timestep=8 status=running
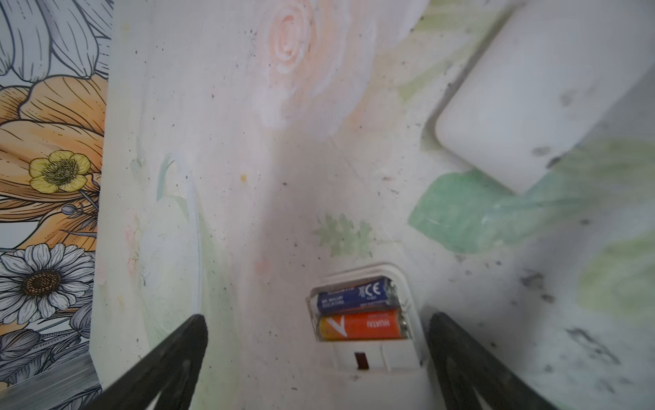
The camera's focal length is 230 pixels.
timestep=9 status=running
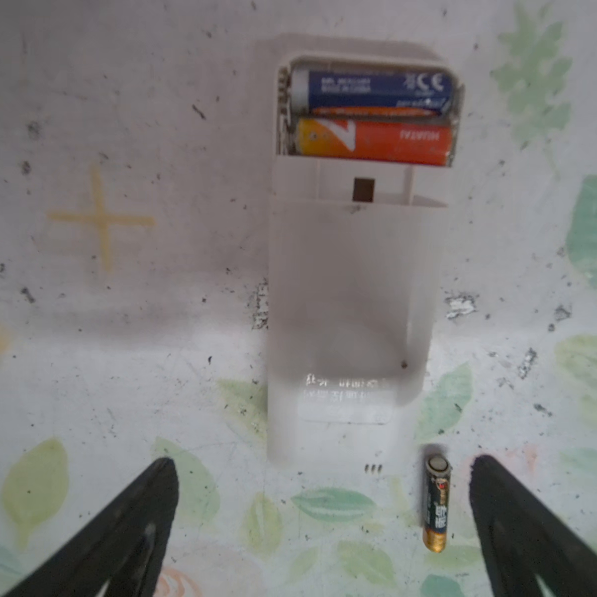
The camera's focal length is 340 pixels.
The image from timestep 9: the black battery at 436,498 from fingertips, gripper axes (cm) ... 5 to the right, 5 down and 2 forward
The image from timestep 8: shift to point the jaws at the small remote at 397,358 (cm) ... 4 to the right and 2 down
